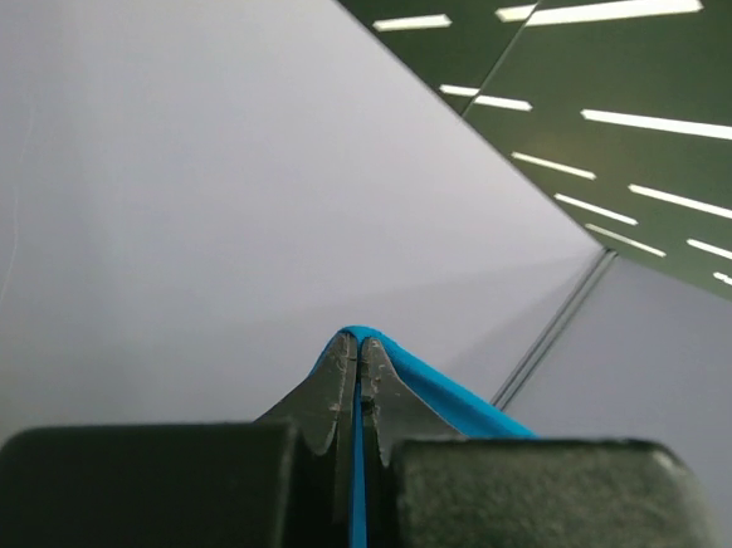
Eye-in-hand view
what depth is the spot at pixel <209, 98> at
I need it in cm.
Around 69 centimetres

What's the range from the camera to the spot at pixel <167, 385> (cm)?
Around 82 centimetres

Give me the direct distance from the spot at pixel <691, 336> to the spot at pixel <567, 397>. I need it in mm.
Around 273 millimetres

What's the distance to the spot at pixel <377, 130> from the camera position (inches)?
Around 32 inches

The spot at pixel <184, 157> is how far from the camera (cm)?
Around 70 centimetres

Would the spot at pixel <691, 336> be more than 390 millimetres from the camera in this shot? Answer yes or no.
Yes

